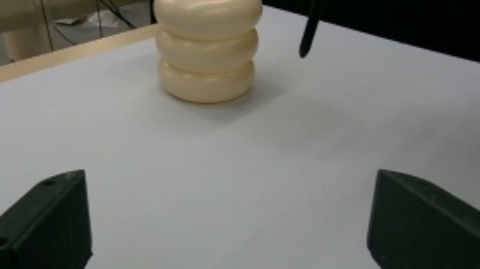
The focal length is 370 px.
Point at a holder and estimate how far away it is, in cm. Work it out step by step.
Pixel: (208, 40)
Edge pixels: (156, 41), (258, 41)
Size in pixels = 258 − 156 = 102 px
Real size ≈ 9.6 cm
Distance = focal length × real size ÷ size in pixels = 370 × 9.6 ÷ 102 = 34.8 cm
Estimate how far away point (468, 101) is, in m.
0.39
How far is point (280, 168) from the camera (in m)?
0.30
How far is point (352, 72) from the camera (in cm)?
44.1
